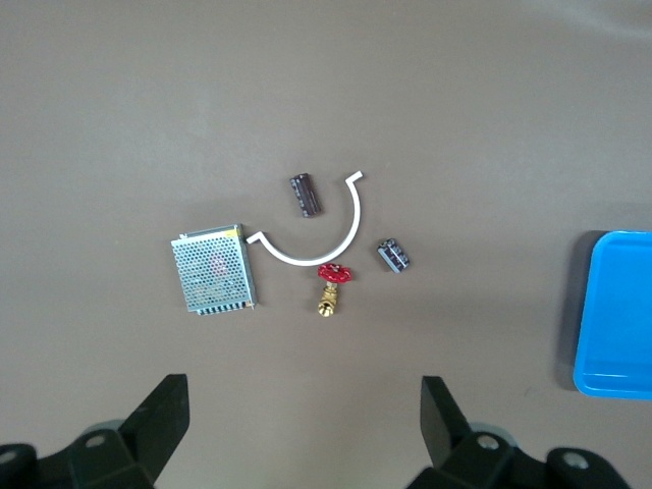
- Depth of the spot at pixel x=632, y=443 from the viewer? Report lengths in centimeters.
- ~66.2 centimeters
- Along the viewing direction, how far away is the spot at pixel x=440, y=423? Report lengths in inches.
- ~4.8 inches
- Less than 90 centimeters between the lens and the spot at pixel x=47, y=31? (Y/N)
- Y
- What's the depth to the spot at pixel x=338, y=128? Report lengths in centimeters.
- ~59.1 centimeters
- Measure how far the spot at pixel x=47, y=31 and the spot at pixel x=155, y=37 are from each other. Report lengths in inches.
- ~6.2 inches
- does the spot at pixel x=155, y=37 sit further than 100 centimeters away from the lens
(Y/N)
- N
